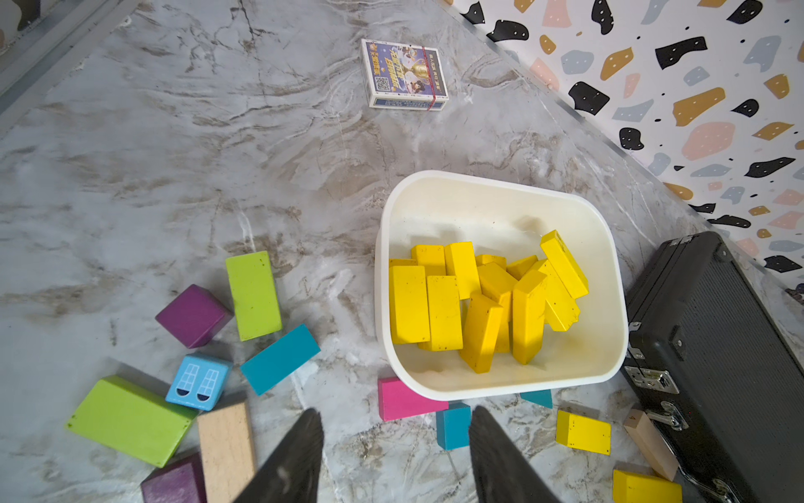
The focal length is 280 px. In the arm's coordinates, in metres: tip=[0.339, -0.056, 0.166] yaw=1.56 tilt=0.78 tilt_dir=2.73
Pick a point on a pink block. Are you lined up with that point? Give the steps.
Pink block: at (400, 402)
Where the gripper would land if lowered vertically: (333, 370)
Offset right in the image ≈ 0.054 m
Offset up in the image ≈ -0.024 m
Image right, in the arm's axes = (cos(yaw), sin(yaw)) = (cos(1.56), sin(1.56)) = (0.011, 1.000)
Image up, in the arm's axes = (-sin(yaw), cos(yaw)) = (-1.000, 0.011)
Move = offset right * image right + offset up * image up = 0.054 * (0.011, 1.000) + (-0.024) * (-1.000, 0.011) = (0.025, 0.054) m
Goal = tip + move = (0.339, -0.056) + (0.025, 0.054) = (0.364, -0.002) m
Distance to move = sqrt(0.025^2 + 0.054^2) = 0.060 m
Lined up (within 0.02 m)? 0.060 >= 0.02, so no
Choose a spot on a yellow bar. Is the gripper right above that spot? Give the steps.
Yellow bar: at (442, 285)
Where the gripper would land if lowered vertically: (333, 370)
Offset right in the image ≈ 0.083 m
Offset up in the image ≈ 0.064 m
Image right, in the arm's axes = (cos(yaw), sin(yaw)) = (cos(1.56), sin(1.56)) = (0.011, 1.000)
Image up, in the arm's axes = (-sin(yaw), cos(yaw)) = (-1.000, 0.011)
Move = offset right * image right + offset up * image up = 0.083 * (0.011, 1.000) + 0.064 * (-1.000, 0.011) = (-0.063, 0.084) m
Goal = tip + move = (0.339, -0.056) + (-0.063, 0.084) = (0.276, 0.028) m
Distance to move = sqrt((-0.063)^2 + 0.084^2) = 0.105 m
Lined up (within 0.02 m)? 0.105 >= 0.02, so no
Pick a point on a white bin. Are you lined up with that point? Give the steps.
White bin: at (442, 208)
Where the gripper would land if lowered vertically: (333, 370)
Offset right in the image ≈ 0.094 m
Offset up in the image ≈ 0.136 m
Image right, in the arm's axes = (cos(yaw), sin(yaw)) = (cos(1.56), sin(1.56)) = (0.011, 1.000)
Image up, in the arm's axes = (-sin(yaw), cos(yaw)) = (-1.000, 0.011)
Move = offset right * image right + offset up * image up = 0.094 * (0.011, 1.000) + 0.136 * (-1.000, 0.011) = (-0.135, 0.095) m
Goal = tip + move = (0.339, -0.056) + (-0.135, 0.095) = (0.204, 0.039) m
Distance to move = sqrt((-0.135)^2 + 0.095^2) = 0.165 m
Lined up (within 0.02 m)? 0.165 >= 0.02, so no
